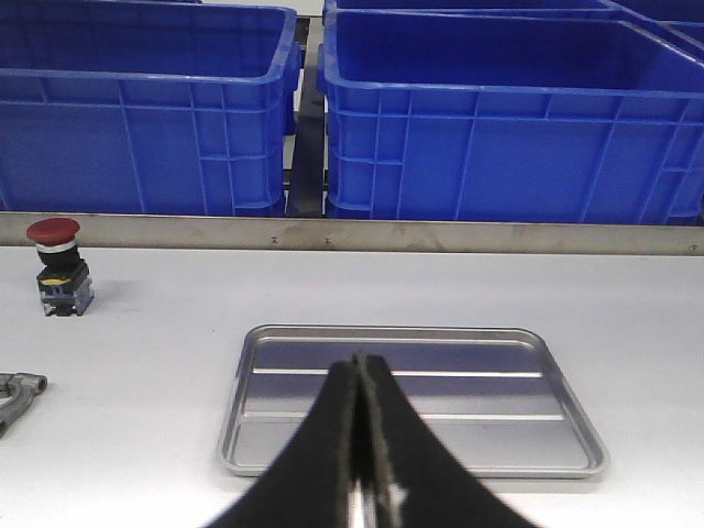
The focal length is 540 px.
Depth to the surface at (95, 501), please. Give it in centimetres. 30.2 centimetres
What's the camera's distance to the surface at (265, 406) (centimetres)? 36.9 centimetres
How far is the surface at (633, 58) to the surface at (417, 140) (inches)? 15.4 inches
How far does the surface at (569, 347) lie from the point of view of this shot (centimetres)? 44.9 centimetres
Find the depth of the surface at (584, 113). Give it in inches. 20.5 inches
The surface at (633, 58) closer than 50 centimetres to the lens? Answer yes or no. no
